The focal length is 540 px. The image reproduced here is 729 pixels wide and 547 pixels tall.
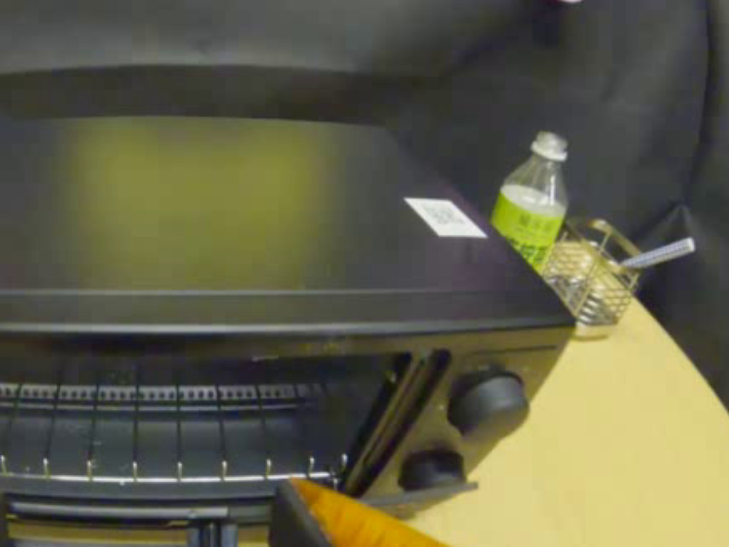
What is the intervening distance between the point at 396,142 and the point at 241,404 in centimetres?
22.1

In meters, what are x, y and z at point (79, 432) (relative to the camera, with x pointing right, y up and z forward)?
(-0.166, -0.114, 0.279)

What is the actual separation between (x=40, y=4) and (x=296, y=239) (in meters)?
0.486

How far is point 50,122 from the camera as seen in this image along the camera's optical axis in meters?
0.282

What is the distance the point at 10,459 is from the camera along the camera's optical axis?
0.245 m

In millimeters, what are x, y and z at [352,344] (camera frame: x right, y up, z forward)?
(-3, -28, 188)

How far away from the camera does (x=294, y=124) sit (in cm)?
34.9

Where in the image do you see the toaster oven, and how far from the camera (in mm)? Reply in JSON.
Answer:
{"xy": [167, 311], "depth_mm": 170}

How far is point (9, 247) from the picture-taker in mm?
174

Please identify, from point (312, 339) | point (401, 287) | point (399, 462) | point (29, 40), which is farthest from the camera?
point (29, 40)

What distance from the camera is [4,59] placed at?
44.4 centimetres

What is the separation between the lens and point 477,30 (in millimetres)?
665

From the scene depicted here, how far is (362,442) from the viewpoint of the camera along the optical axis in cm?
24.1

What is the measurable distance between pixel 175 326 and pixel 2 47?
51.5 centimetres

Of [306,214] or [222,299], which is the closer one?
[222,299]

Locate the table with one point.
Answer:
[649, 477]

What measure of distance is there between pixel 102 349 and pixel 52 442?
17.1 cm

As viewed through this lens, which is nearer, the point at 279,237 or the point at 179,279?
the point at 179,279

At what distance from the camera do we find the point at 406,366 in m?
0.212
